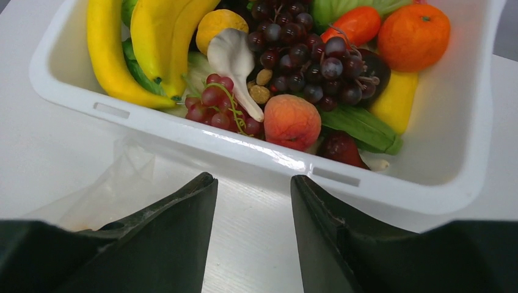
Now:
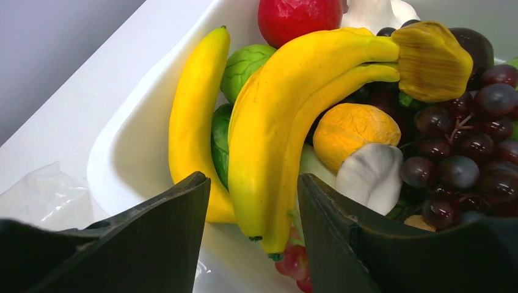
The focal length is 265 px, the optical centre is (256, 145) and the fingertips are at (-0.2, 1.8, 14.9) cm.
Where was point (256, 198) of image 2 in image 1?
[151, 54]
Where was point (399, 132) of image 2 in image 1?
[245, 23]
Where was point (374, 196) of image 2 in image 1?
[235, 61]
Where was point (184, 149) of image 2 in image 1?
[104, 58]
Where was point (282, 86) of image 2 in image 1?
out of view
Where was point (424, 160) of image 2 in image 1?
[257, 32]
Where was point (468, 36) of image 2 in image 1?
out of view
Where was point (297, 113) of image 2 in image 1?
[177, 19]
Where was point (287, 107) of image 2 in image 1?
[166, 11]
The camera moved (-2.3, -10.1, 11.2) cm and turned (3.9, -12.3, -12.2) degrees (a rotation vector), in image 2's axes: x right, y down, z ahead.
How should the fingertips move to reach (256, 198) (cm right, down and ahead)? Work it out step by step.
Same point in image 1: (151, 54)
Lens distortion: small
Without the rotation = (151, 54) rotated by (-3.9, 12.3, 12.2) degrees = (231, 65)
Parallax in y = 65 - 198 = -133 px
Pixels from centre = 65 - 145 = -80 px
Depth = (focal length * move down - pixels from centre * move ahead) / parallax = (265 * (-10.1) - (-80) * 11.2) / (-133) = (-2676.5 - (-896)) / (-133) = -1780.5 / (-133) = 13.4 cm
Right of the camera = (x - centre x) * depth / focal length = (256 - 256) * 13.4 / 265 = 0.0 cm
Down from the camera = (y - centre y) * depth / focal length = (198 - 145) * 13.4 / 265 = 2.7 cm
From the fingertips = (right, down, depth) - fingertips = (0.0, 2.7, 13.4) - (-0.2, 1.8, 14.9) = (0.2, 0.9, -1.5) cm
Is that point where the fingertips would close? yes
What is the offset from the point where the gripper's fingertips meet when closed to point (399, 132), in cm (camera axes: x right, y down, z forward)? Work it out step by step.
Same point in image 1: (245, 23)
Lens distortion: small
Without the rotation = (245, 23) rotated by (-3.9, 12.3, 12.2) degrees = (326, 48)
Parallax in y = 48 - 132 = -84 px
Pixels from centre = 48 - 145 = -97 px
Depth = (focal length * move down - pixels from centre * move ahead) / parallax = (265 * (-10.1) - (-97) * 11.2) / (-84) = (-2676.5 - (-1086.4)) / (-84) = -1590.1 / (-84) = 18.9 cm
Right of the camera = (x - centre x) * depth / focal length = (399 - 256) * 18.9 / 265 = 10.2 cm
Down from the camera = (y - centre y) * depth / focal length = (132 - 145) * 18.9 / 265 = -0.9 cm
From the fingertips = (right, down, depth) - fingertips = (10.2, -0.9, 18.9) - (-0.2, 1.8, 14.9) = (10.4, -2.7, 4.0) cm
Is that point where the fingertips would close? no
